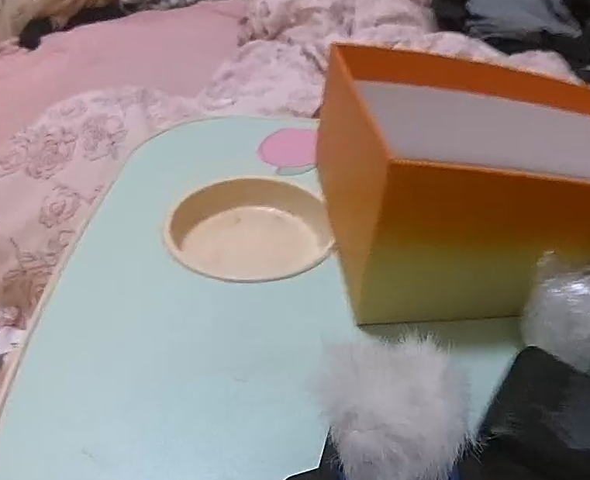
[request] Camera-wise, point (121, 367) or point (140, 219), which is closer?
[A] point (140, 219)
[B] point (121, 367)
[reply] B
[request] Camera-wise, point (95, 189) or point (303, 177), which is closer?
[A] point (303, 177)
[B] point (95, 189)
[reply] A
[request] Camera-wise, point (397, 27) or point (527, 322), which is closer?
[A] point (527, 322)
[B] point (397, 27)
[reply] A
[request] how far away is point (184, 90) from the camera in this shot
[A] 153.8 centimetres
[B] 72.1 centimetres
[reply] B
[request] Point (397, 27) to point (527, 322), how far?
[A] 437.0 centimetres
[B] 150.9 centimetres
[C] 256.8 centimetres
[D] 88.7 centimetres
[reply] D
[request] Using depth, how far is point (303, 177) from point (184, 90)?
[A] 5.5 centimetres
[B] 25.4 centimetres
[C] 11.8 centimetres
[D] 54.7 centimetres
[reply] D
